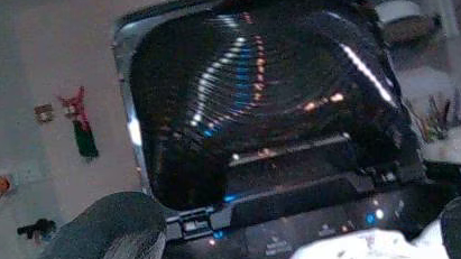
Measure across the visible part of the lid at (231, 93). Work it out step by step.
True size ≈ 46.4 cm
Opposite edges: (126, 109), (390, 69)
Size in pixels = sqrt((390 - 126)^2 + (109 - 69)^2) = 267 px
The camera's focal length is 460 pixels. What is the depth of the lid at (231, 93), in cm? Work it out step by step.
Depth = focal length * true size / size in pixels = 460 * 46.4 / 267 = 79.9 cm
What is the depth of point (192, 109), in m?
0.764
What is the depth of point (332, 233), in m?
0.829
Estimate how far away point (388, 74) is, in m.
0.792
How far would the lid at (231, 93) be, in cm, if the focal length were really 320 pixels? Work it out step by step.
Depth = focal length * true size / size in pixels = 320 * 46.4 / 267 = 55.6 cm
